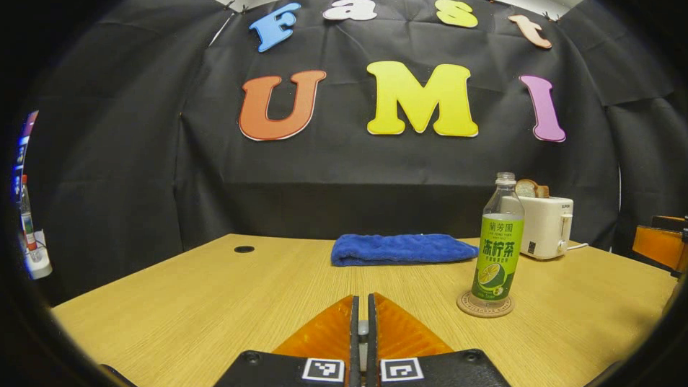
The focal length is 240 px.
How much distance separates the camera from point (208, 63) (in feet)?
2.271

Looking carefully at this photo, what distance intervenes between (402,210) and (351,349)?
54.4 centimetres

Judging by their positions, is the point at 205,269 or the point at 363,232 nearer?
the point at 205,269

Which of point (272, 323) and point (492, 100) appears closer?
point (272, 323)

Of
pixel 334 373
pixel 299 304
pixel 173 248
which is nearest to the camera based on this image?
pixel 334 373

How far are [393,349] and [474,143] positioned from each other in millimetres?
655

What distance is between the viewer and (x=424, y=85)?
59.4 cm

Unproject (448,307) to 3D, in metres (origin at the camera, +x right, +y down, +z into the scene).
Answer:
(0.139, 0.175, 0.253)

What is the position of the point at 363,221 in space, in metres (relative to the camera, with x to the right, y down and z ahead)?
(0.052, 0.087, 0.621)

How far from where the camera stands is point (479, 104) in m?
0.567

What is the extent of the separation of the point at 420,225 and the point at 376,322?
1.744 ft

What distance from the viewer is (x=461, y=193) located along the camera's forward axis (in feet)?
1.900

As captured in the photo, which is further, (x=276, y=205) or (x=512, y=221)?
(x=276, y=205)

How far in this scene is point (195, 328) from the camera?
0.186 meters

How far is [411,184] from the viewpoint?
0.594 m

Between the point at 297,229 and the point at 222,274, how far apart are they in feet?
1.010

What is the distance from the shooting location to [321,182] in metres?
0.628

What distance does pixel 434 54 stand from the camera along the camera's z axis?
58.9 cm

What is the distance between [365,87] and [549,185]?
27.38 inches

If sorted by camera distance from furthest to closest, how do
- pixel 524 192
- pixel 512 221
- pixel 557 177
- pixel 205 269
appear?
pixel 557 177 > pixel 524 192 > pixel 205 269 > pixel 512 221

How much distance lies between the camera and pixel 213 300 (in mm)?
266

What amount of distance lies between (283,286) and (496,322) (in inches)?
12.59

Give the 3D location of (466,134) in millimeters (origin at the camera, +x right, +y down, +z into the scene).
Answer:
(349, -199, 576)
